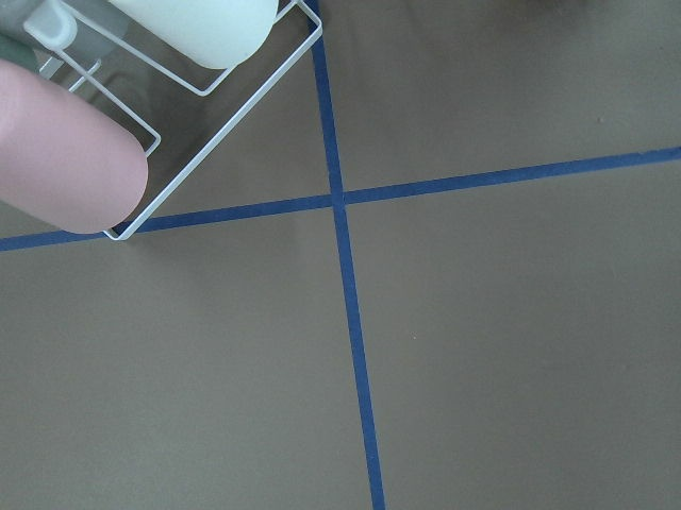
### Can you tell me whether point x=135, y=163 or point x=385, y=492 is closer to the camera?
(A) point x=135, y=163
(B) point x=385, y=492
A

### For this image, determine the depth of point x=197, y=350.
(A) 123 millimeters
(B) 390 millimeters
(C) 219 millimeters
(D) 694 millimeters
B

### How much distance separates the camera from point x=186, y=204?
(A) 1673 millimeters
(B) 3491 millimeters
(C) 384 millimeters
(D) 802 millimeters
C

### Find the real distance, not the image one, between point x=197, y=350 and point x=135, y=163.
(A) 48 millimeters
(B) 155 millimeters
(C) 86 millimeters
B

